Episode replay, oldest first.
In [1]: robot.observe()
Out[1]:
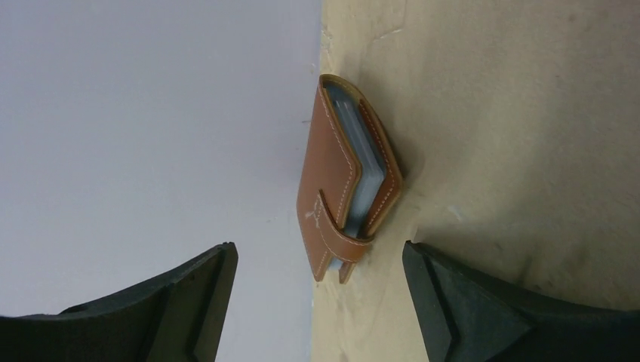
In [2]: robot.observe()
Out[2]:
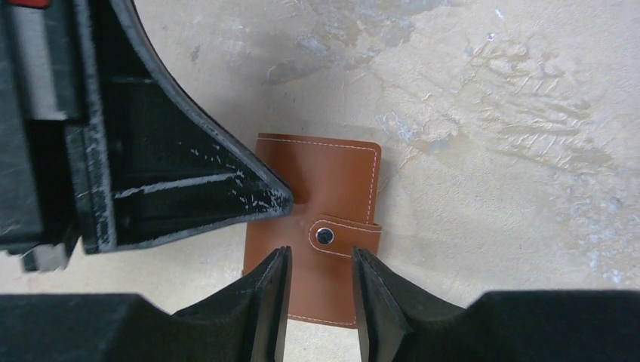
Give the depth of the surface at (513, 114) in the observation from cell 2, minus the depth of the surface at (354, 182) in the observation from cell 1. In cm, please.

3.9 cm

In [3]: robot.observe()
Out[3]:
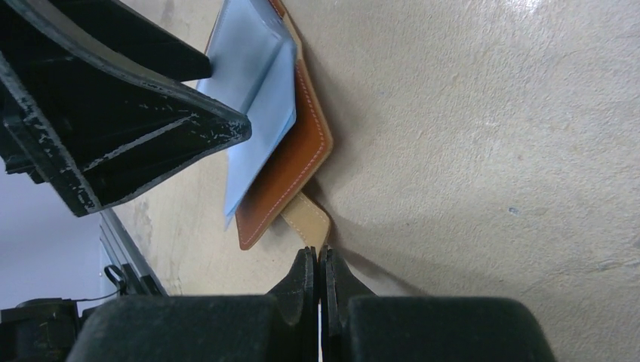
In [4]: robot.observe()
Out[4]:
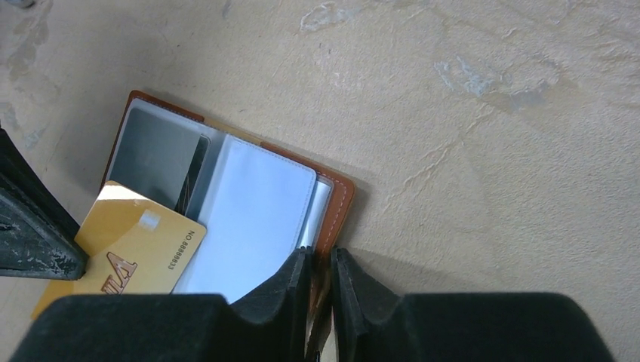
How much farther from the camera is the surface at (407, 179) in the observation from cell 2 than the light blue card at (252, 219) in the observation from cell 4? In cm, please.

3.1 cm

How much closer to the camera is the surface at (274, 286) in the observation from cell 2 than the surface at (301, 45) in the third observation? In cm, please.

8.3 cm

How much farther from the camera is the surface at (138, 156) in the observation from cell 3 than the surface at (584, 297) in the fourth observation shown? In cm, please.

2.7 cm

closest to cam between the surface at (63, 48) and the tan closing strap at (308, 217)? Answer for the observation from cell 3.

The surface at (63, 48)

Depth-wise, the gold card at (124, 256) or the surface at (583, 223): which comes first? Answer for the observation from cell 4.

The surface at (583, 223)

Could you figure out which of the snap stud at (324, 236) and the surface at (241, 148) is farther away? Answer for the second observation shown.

The snap stud at (324, 236)

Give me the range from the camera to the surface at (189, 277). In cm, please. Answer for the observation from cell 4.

17.5 cm

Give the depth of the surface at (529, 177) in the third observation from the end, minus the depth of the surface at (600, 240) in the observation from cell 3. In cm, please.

9.1 cm

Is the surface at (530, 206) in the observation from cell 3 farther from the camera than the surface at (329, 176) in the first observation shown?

No

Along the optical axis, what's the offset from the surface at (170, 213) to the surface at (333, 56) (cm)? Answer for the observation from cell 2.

6.6 cm

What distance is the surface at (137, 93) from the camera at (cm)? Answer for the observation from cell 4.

20.3 cm

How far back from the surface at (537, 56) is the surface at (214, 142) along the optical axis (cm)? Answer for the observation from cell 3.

6.5 cm

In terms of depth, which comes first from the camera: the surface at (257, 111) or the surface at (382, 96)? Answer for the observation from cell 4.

The surface at (382, 96)

